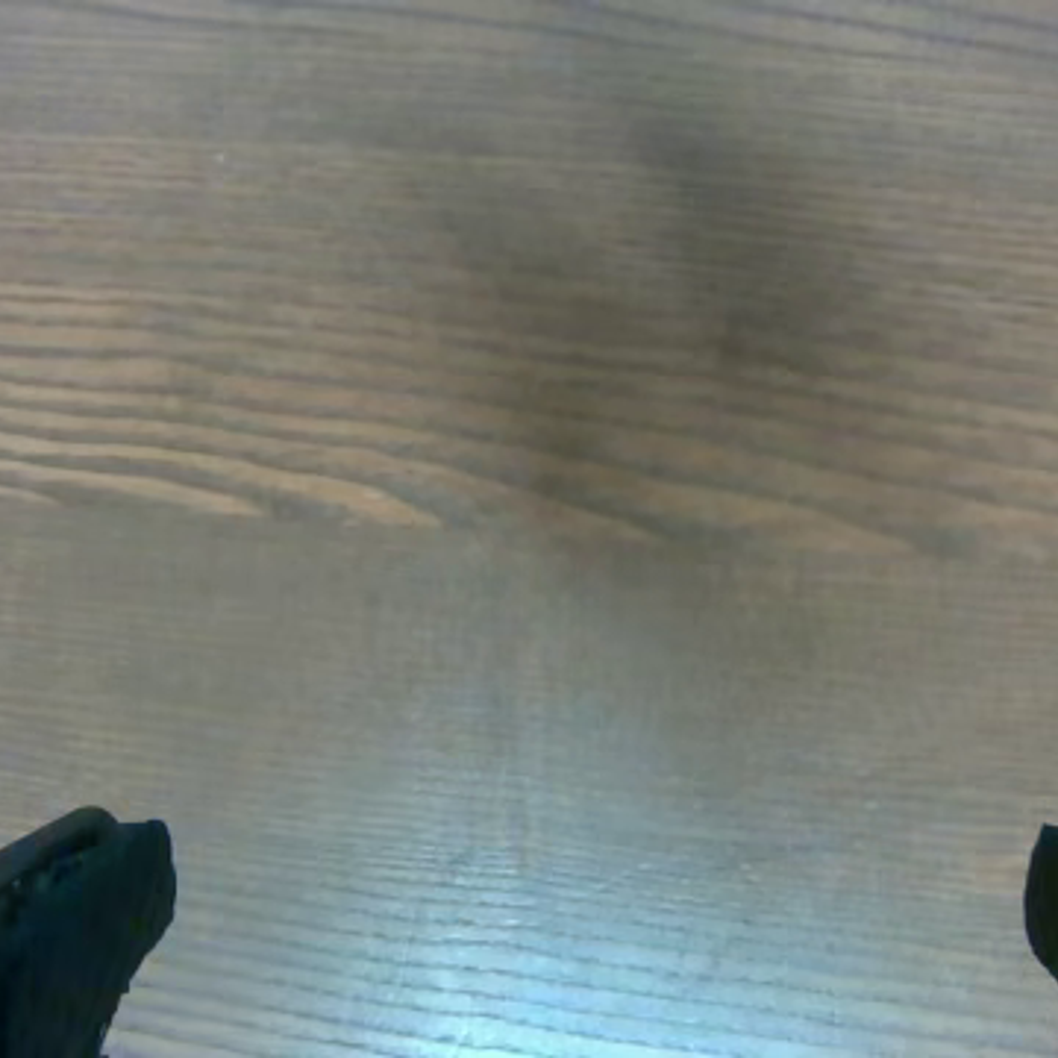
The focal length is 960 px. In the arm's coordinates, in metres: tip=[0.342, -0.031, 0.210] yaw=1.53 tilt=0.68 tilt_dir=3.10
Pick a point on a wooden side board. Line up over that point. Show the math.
Wooden side board: pixel (603, 797)
Where the gripper would land: (599, 787)
Gap right in the image ≈ 0.002 m
Gap up in the image ≈ -0.004 m
Image right, in the arm's axes = (cos(yaw), sin(yaw)) = (cos(1.53), sin(1.53)) = (0.041, 0.999)
Image up, in the arm's axes = (-sin(yaw), cos(yaw)) = (-0.999, 0.041)
Move = gap right × image right + gap up × image up = 0.002 × (0.041, 0.999) + (-0.004) × (-0.999, 0.041) = (0.004, 0.002) m
New position = tip + move = (0.342, -0.031) + (0.004, 0.002) = (0.346, -0.029) m
Length of the move = √(0.004² + 0.002²) = 0.004 m
Lined up to begin with (within 0.02 m)? 0.004 < 0.02, so yes
